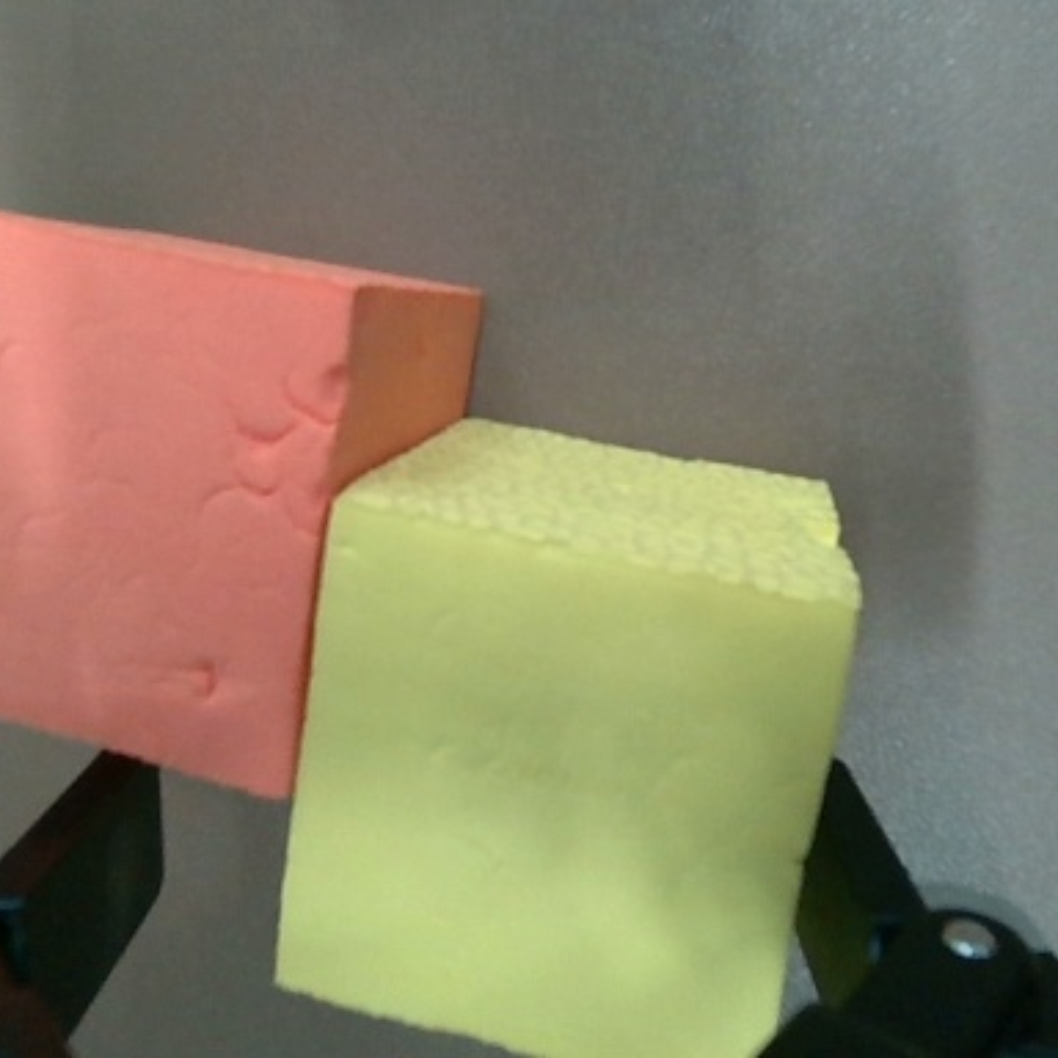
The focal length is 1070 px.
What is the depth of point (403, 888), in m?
0.123
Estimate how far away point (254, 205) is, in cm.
18.1
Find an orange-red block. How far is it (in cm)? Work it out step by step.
Position in the image: (139, 522)
Endpoints: (106, 745), (192, 242)
Apparent span = sqrt((192 - 106)**2 + (745 - 242)**2) = 510 px
True span ~ 6.1 cm
Depth = focal length * true span / apparent span = 1070 * 6.1 / 510 = 12.8 cm
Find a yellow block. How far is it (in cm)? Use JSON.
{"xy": [563, 770], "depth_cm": 11.8}
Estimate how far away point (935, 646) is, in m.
0.168
